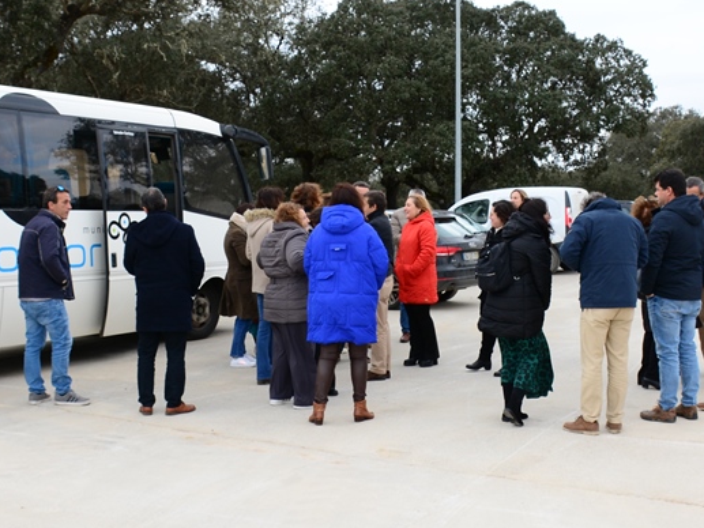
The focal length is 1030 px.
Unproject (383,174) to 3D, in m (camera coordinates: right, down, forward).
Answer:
(1.06, -3.02, 34.69)

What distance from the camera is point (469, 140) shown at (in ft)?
114

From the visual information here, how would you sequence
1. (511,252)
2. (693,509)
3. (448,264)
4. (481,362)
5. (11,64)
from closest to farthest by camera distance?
(693,509) < (511,252) < (481,362) < (448,264) < (11,64)

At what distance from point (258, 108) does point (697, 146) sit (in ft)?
130

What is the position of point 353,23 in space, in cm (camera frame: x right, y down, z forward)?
(5, -797, 3389)

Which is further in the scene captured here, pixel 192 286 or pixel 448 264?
pixel 448 264

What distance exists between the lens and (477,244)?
16.7 metres

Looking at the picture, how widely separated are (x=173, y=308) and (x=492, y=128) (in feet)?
91.8

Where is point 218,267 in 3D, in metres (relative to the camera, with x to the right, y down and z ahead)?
(-1.71, 0.04, 13.19)

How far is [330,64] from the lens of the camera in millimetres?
33113

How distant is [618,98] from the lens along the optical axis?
36.9m

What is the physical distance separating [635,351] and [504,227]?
4519 mm

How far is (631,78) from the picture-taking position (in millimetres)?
37060

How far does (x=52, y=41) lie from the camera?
21.3 metres

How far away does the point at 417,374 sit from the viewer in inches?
422

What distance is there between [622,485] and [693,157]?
6192 cm

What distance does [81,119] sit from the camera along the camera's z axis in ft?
37.4

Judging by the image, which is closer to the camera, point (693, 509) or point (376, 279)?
point (693, 509)

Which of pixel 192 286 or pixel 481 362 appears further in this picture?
pixel 481 362

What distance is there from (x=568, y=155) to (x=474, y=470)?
31651mm

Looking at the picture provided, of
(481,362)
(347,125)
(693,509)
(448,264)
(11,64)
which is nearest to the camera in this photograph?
(693,509)

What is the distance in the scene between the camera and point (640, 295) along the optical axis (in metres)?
8.54

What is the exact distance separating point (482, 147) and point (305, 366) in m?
27.1
